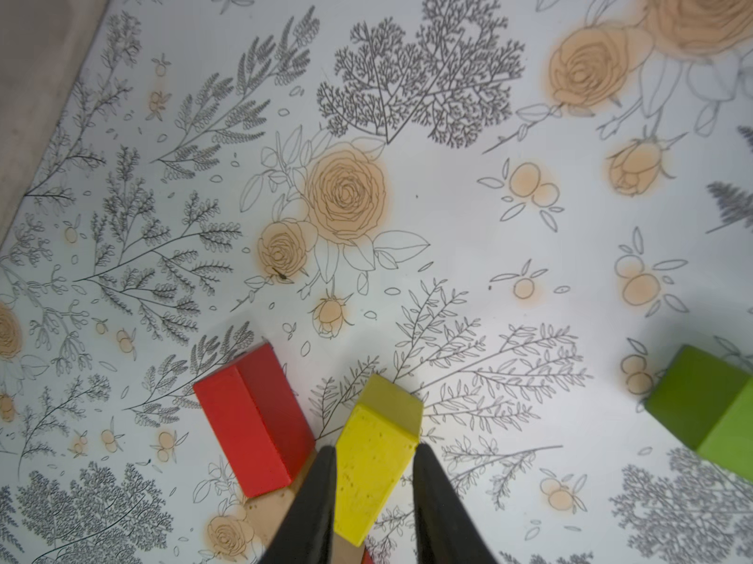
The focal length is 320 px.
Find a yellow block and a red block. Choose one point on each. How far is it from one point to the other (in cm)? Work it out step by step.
Yellow block: pixel (382, 429), depth ≈ 12.9 cm
Red block: pixel (247, 400), depth ≈ 14.4 cm
Difference across the image ≈ 6.1 cm
Depth difference = 14.4 - 12.9 = 1.5 cm
Distance = √(difference across the image² + depth difference²) = √(6.1² + 1.5²) = 6.3 cm
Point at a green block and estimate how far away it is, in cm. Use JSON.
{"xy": [746, 424], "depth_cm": 10.1}
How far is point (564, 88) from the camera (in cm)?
12.2
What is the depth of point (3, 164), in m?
0.177
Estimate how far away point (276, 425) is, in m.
0.150
